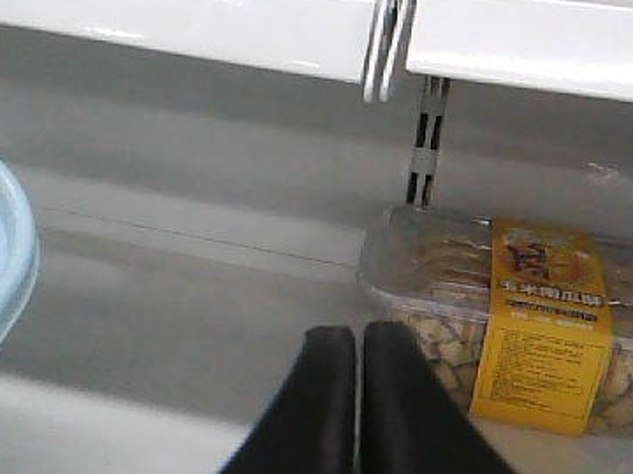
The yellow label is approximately 7cm in width.
